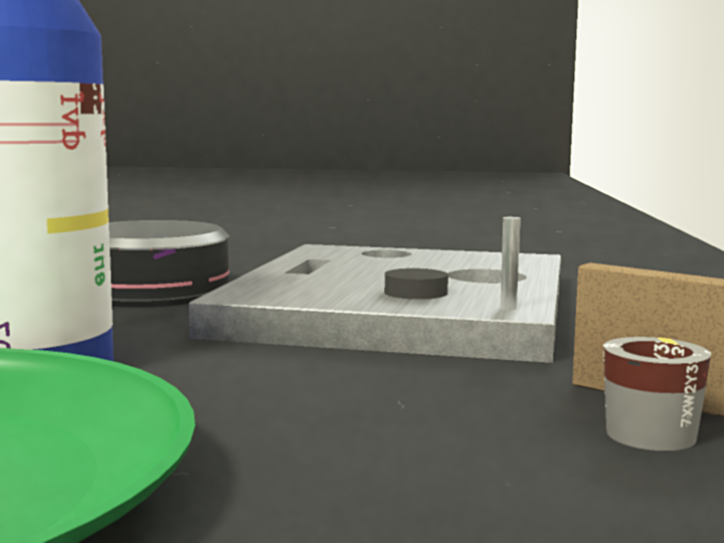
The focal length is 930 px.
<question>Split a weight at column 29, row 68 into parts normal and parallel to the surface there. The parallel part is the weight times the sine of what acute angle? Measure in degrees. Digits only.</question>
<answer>90</answer>
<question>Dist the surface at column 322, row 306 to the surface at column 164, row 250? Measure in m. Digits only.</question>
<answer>0.107</answer>
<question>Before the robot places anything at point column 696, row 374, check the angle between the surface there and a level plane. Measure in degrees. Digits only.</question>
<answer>86</answer>
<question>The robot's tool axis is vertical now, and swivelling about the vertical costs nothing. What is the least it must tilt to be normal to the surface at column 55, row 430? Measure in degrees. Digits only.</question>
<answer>1</answer>
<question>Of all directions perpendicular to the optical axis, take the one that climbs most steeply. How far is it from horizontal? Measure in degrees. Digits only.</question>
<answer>80</answer>
